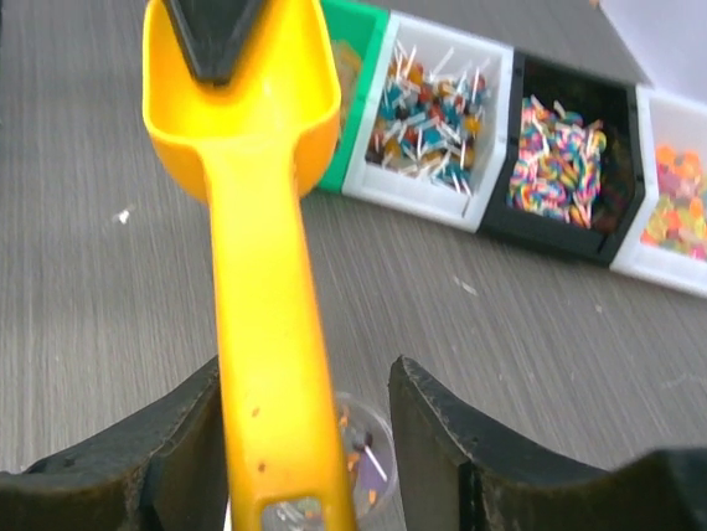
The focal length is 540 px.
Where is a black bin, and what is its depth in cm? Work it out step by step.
Position in the image: (592, 96)
Edge pixels: (508, 147), (643, 175)
Size in pixels = √((643 − 508)² + (175 − 147)²) = 138 px
True size ≈ 11.9 cm
Depth = focal length × true size ÷ size in pixels = 540 × 11.9 ÷ 138 = 46.6 cm
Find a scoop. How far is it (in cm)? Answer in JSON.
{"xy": [244, 149], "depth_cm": 13.9}
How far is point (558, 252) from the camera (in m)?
0.464
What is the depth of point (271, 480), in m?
0.103
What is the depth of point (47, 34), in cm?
52.7
